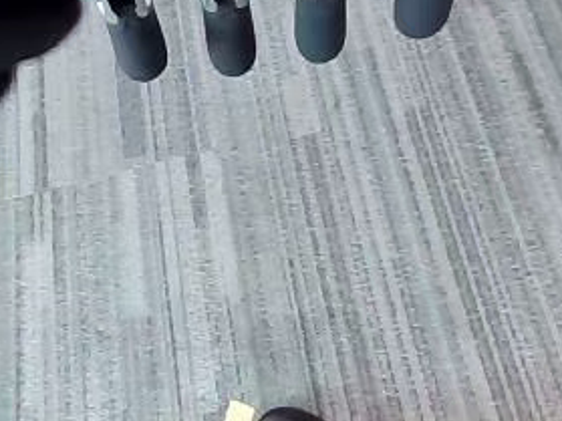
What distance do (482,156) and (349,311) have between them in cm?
21.7

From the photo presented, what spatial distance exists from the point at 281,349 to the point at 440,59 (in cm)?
36.8

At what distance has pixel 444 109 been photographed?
0.725 metres

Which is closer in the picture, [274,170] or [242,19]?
[242,19]

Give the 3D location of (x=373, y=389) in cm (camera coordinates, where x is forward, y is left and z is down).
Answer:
(66.0, -8.7, 17.2)

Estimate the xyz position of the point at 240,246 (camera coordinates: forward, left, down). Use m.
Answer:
(0.701, 0.045, 0.039)

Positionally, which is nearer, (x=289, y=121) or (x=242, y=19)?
(x=242, y=19)

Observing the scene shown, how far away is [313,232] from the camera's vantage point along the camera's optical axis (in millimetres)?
700

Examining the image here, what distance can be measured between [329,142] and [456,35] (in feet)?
0.630

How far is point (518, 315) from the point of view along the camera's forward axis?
670mm

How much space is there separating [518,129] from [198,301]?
38.6 cm

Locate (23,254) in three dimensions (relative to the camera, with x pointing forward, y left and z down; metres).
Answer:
(0.717, 0.300, 0.053)

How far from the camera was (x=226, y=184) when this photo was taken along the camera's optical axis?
721mm

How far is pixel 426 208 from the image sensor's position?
27.54 inches

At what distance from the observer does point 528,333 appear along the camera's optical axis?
0.666 meters

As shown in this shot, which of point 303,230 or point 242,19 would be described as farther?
point 303,230

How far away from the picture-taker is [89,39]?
78.3 cm

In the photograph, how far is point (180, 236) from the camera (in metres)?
0.709

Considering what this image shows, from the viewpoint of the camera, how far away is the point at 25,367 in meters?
0.684

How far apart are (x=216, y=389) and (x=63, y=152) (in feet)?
1.081

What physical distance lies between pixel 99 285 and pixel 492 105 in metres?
0.473
